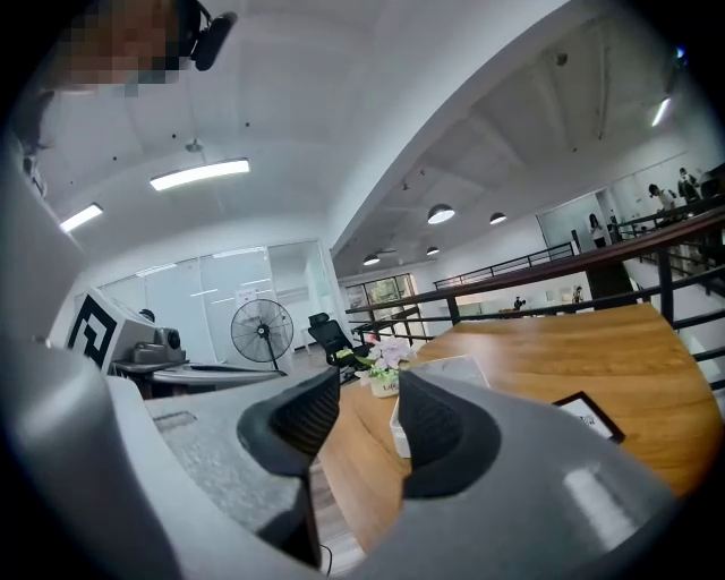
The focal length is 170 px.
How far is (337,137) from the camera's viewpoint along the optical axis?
6.751 ft

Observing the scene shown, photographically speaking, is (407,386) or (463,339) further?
(463,339)

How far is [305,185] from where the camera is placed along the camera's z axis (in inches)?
112.20

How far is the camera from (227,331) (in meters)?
2.14

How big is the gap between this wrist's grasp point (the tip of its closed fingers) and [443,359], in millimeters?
460

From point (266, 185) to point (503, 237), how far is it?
6557 millimetres

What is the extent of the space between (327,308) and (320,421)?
3.18 metres

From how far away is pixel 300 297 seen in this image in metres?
3.77

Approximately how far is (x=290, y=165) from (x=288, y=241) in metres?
1.29

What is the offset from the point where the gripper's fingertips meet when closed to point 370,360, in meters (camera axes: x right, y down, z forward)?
(0.026, 0.185, 0.419)

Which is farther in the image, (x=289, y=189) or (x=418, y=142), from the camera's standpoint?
(x=289, y=189)

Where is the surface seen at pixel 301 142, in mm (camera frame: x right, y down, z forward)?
(-930, -2141, 1985)

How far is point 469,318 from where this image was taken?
1.07 m

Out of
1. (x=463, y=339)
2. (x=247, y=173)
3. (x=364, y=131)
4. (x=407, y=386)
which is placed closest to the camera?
(x=407, y=386)

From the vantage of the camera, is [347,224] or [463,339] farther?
[347,224]

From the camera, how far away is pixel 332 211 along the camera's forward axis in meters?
2.82

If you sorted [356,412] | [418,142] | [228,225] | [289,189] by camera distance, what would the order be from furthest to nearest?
[289,189]
[228,225]
[418,142]
[356,412]

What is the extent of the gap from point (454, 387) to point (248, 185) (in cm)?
346.1

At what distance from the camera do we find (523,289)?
3.97m

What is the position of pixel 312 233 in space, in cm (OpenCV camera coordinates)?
(-98.6, -99.6, 303.0)

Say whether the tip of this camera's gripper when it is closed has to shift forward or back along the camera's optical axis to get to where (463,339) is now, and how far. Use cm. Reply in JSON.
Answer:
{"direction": "forward", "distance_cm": 65.3}

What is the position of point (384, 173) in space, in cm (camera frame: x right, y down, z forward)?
(19.0, -110.5, 147.9)

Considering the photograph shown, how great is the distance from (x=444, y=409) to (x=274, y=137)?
2.97 metres

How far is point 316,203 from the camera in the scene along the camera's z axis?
313.1 centimetres

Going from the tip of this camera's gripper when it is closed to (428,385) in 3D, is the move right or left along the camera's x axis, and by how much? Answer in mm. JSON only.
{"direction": "right", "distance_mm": 40}

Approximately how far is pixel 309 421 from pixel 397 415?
0.32 meters

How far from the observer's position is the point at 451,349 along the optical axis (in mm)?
698
